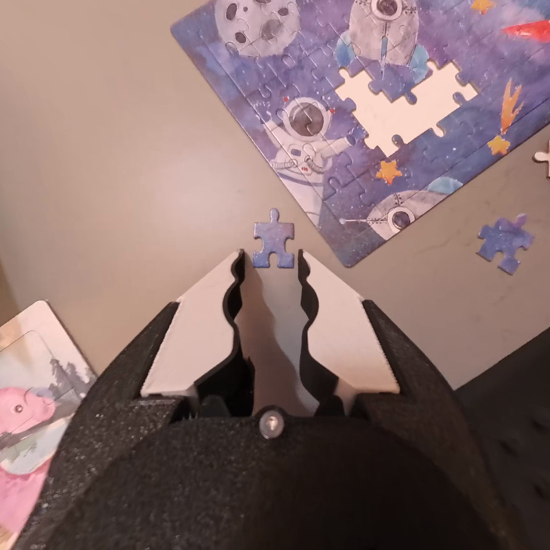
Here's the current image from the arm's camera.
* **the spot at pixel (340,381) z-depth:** 6.5 cm
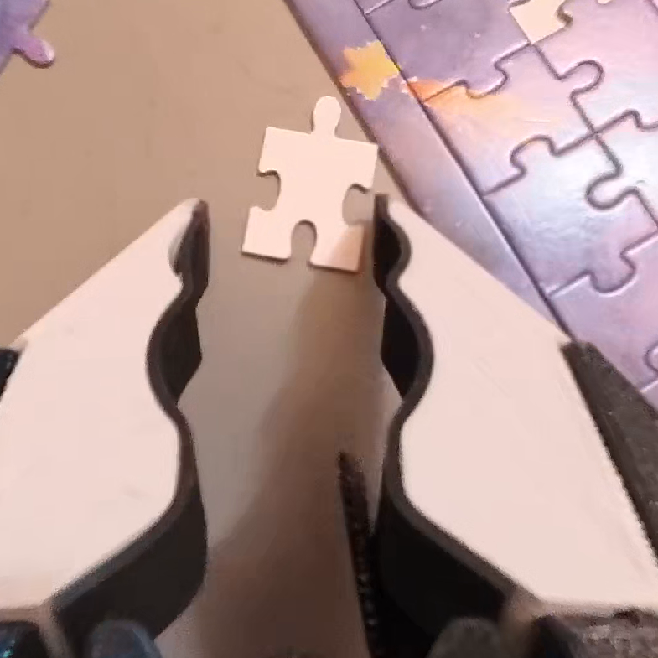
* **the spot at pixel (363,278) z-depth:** 15.8 cm
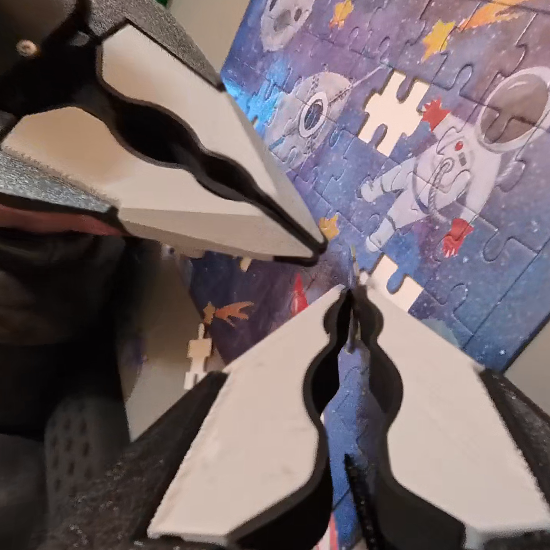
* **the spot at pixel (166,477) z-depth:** 7.3 cm
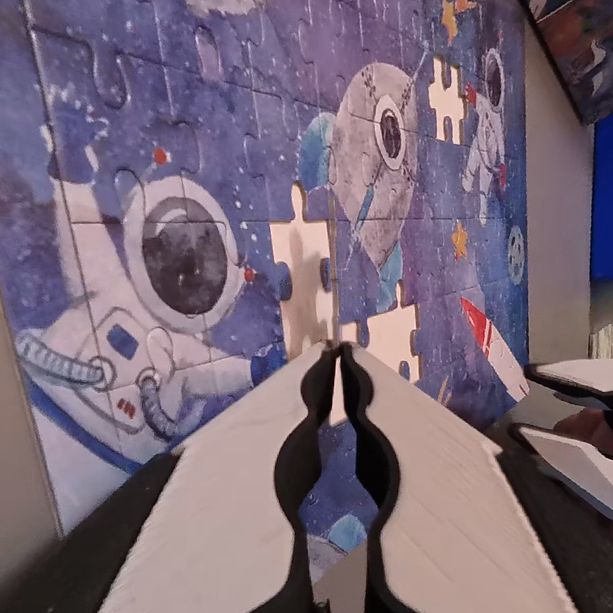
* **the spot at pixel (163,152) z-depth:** 12.5 cm
